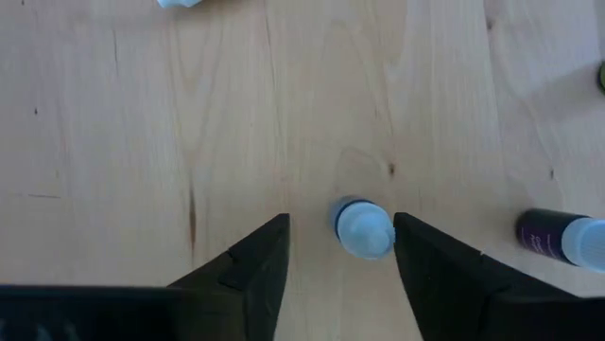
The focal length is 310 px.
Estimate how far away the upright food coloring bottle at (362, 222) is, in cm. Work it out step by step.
Real size ~ 2.0 cm
Edge pixels: (362, 199), (362, 258)
Size in the image = 258 - 199 = 59 px
Distance = focal length * real size / size in the image = 310 * 2.0 / 59 = 10.5 cm
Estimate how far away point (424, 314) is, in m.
0.082
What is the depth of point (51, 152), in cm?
13.5
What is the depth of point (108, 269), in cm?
13.5
